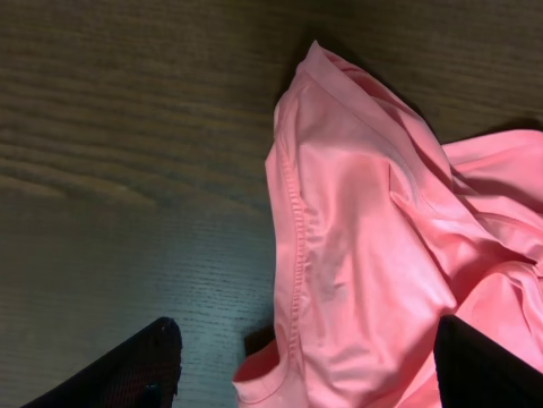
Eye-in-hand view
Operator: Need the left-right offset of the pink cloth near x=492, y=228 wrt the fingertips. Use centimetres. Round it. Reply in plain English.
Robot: Just about 13 cm to the right.
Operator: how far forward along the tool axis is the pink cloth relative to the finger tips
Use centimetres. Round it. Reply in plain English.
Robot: I'd say 14 cm.
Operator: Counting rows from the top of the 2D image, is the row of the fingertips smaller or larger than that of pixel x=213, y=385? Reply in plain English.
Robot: The row number is smaller for the fingertips.
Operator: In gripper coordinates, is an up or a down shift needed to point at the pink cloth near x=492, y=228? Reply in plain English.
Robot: You'd move down.
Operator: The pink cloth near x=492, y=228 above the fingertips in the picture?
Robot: Yes.
